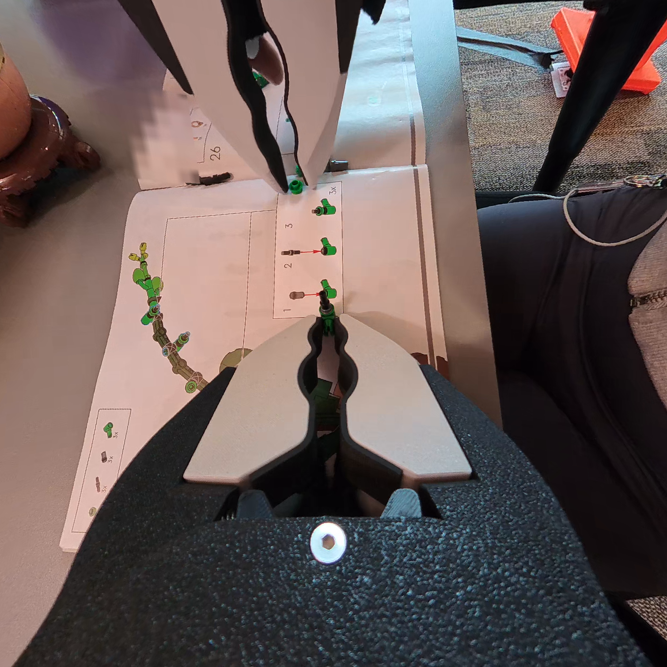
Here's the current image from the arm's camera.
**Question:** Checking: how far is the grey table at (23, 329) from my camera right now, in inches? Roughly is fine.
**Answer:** 7 in

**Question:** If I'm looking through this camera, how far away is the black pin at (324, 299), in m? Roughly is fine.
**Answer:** 0.14 m

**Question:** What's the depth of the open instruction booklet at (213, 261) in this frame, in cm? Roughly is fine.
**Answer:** 17 cm

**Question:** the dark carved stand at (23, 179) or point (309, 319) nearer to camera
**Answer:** point (309, 319)

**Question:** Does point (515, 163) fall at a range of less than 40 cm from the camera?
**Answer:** no

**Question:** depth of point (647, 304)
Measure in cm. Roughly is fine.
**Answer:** 18 cm

